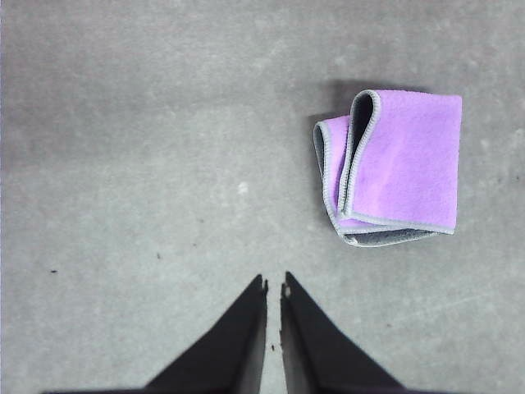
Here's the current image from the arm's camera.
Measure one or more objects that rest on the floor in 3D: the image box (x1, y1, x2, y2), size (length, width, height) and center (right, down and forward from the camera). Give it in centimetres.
- purple cloth: [314, 90, 462, 246], [13.5, 12.7, 5.2], [11.8, -2.2, 32.3] cm

